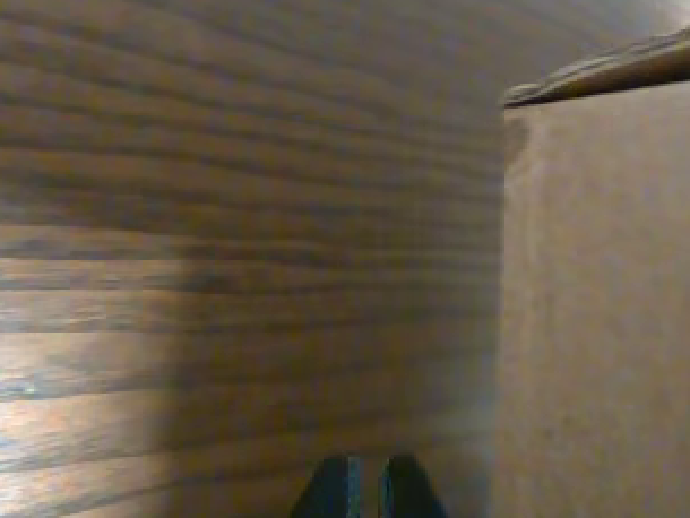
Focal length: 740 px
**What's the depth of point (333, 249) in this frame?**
~17 centimetres

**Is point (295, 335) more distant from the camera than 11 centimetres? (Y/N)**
Y

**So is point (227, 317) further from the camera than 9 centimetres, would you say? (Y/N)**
Y

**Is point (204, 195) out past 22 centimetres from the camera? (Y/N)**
N

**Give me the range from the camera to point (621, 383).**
~9 centimetres

